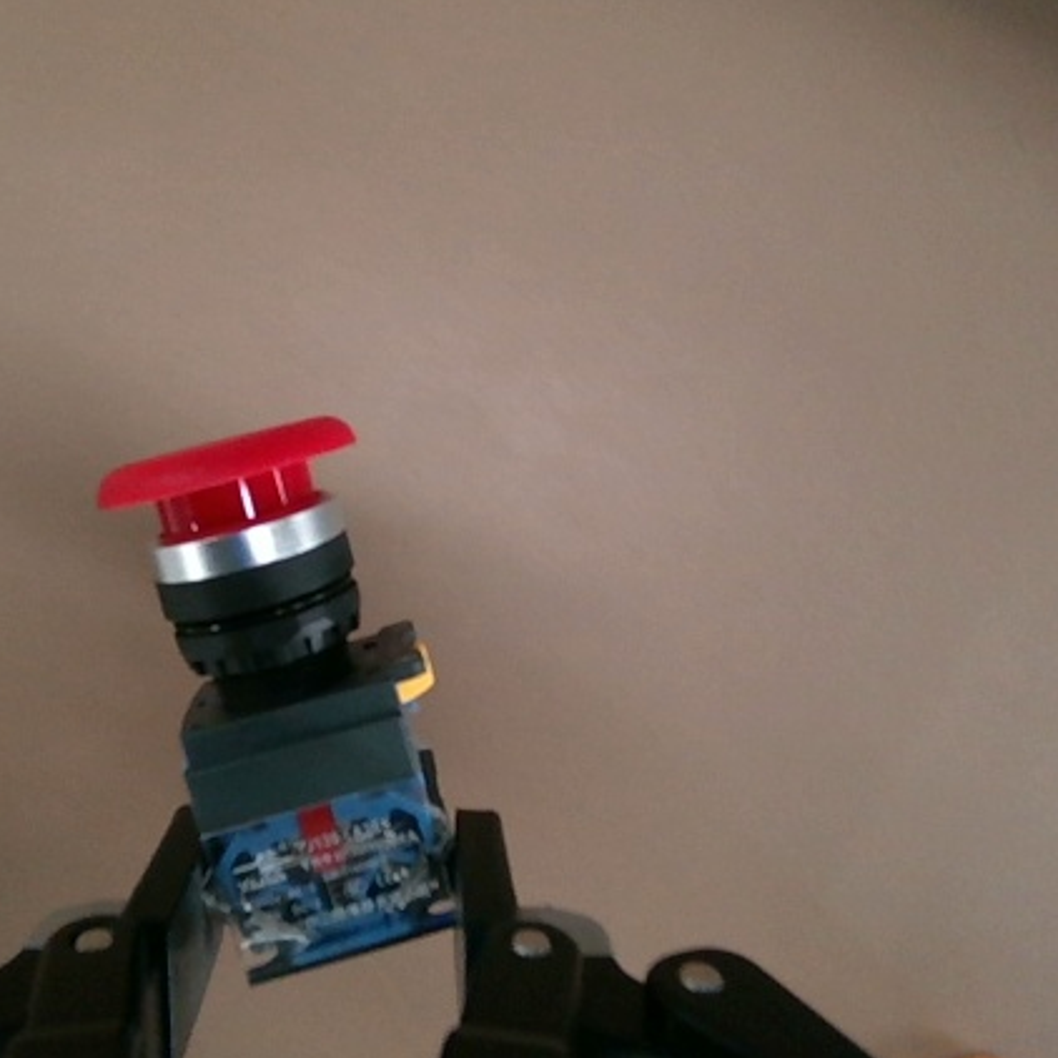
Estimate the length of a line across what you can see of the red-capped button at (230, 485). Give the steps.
Actual span ≈ 1.3 cm
Endpoints: (220, 443), (241, 528)
Span in pixels = sqrt((241 - 220)^2 + (528 - 443)^2) = 88 px
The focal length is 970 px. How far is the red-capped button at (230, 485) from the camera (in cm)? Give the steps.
Distance from the camera = focal length * actual span / span in pixels = 970 * 1.3 / 88 = 14.3 cm
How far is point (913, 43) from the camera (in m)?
0.369
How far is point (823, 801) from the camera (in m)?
0.393
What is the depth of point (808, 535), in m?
0.384
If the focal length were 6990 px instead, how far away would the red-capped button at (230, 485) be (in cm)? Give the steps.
Distance from the camera = focal length * actual span / span in pixels = 6990 * 1.3 / 88 = 103.3 cm
